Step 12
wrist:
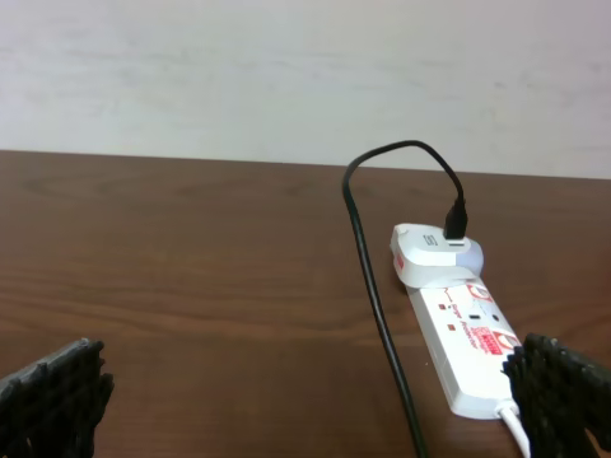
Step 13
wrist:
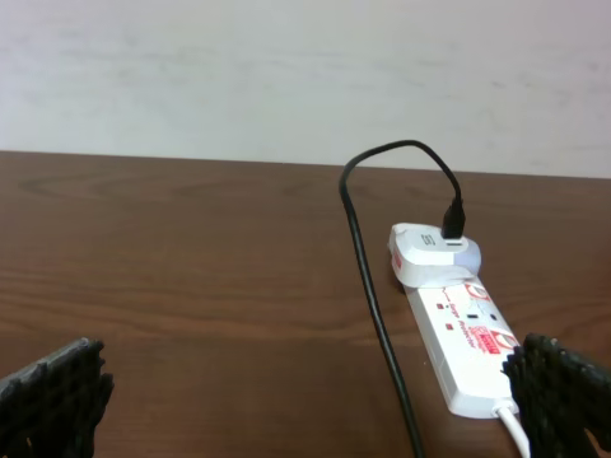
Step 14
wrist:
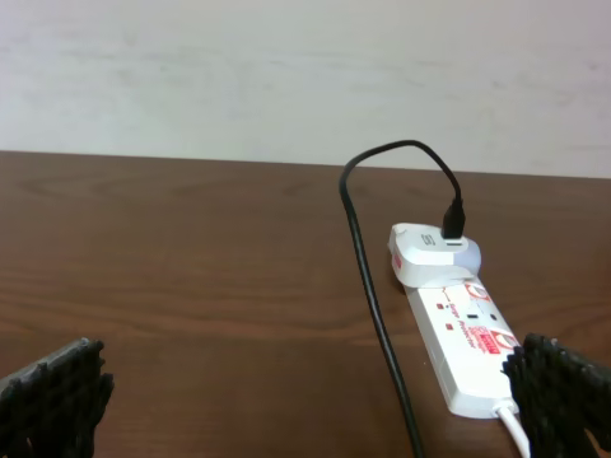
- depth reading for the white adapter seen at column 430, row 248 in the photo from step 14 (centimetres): 34.2
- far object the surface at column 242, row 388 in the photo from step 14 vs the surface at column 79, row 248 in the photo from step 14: surface at column 79, row 248 in the photo from step 14
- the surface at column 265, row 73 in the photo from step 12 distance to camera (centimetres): 55.5
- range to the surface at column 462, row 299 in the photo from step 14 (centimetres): 33.0
